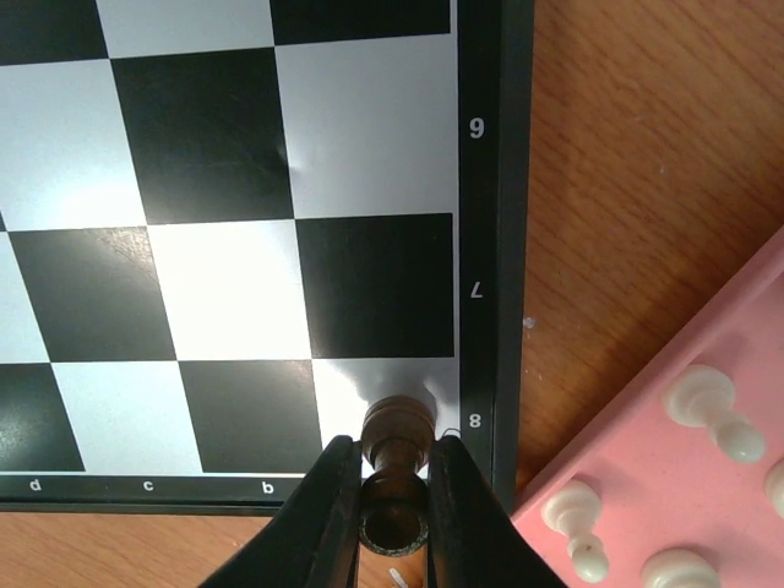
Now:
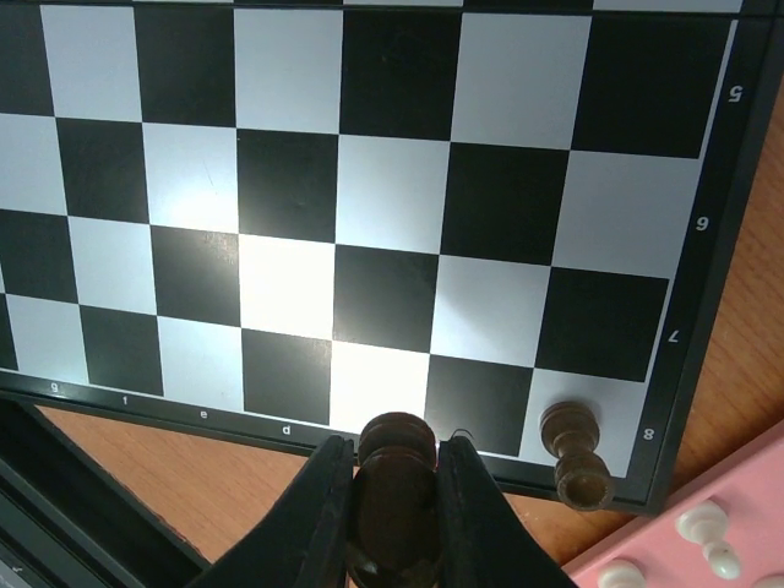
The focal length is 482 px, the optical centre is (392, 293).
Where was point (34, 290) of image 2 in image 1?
out of view
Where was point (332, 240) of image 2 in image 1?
[0, 229]
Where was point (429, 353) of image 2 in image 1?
[176, 361]
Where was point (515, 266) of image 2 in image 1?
[247, 227]
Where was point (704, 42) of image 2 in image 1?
out of view
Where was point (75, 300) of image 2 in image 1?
out of view
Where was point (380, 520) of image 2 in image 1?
on the gripper
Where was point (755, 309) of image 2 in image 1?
[587, 237]
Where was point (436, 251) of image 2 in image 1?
[140, 223]
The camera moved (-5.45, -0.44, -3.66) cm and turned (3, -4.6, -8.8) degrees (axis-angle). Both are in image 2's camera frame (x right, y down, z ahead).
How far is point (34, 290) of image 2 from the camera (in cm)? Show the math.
In image 1: out of view, so can't triangulate
Estimated depth ≈ 17.2 cm
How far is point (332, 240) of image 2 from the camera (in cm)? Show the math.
In image 1: (0, 229)
Lens distortion: small
With the camera's turn undone = (0, 229) rotated by (-3, 4.6, 8.8) degrees = (74, 205)
Disparity in x = 74 - 332 = -258 px
Pixels from centre = 74 - 392 = -318 px
Depth = (focal length · move right - pixels from centre · move ahead) / disparity = (482 · (-5.45) - (-318) · (-3.66)) / (-258) = (-2626.9 - 1163.88) / (-258) = -3790.78 / (-258) = 14.7 cm
